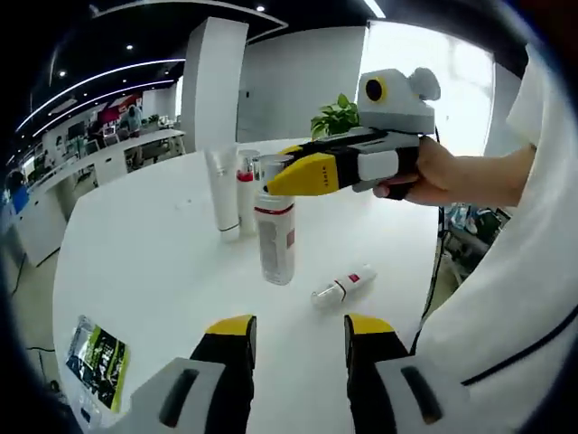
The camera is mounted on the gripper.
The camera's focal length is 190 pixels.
farther of the table at column 153, row 271 and the potted green plant at column 337, row 117 = The potted green plant
the red label at column 353, row 278 / the potted green plant at column 337, row 117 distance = 35.0 inches
the red collar at column 245, row 174 depth from viewpoint = 12.3 inches
